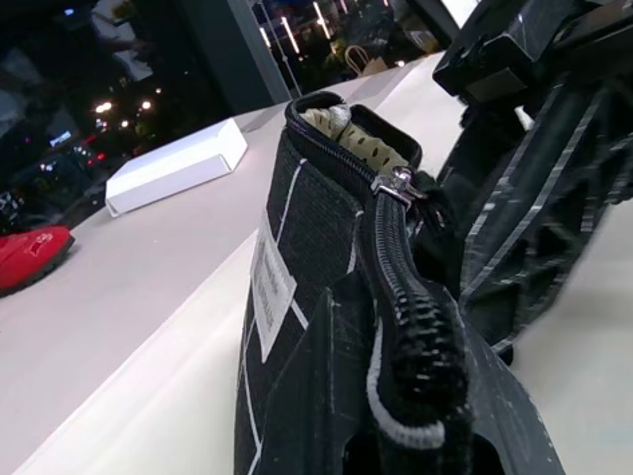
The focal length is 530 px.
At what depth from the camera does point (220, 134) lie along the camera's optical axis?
1.977 feet

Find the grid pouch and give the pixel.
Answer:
[309,329]

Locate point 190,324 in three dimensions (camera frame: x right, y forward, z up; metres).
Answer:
(-0.076, 0.318, -0.053)

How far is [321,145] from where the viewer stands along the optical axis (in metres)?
0.127

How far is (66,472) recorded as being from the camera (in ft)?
0.789

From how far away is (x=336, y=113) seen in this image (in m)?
0.155

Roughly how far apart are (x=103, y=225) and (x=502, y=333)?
1.931ft

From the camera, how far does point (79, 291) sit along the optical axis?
45.9 centimetres

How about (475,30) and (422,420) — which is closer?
(422,420)

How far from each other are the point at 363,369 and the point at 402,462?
1.4cm

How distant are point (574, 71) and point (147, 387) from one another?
0.806ft

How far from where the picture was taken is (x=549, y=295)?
0.412 ft

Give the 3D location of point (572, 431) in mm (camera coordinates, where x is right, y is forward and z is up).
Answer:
(77, 153, -59)

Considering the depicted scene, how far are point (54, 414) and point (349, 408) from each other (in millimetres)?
284

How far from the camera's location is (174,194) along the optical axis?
612mm

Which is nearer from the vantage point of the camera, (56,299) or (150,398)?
(150,398)

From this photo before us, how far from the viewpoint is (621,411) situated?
151 mm

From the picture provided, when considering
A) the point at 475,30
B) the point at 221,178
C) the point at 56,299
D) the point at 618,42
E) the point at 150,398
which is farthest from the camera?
the point at 221,178
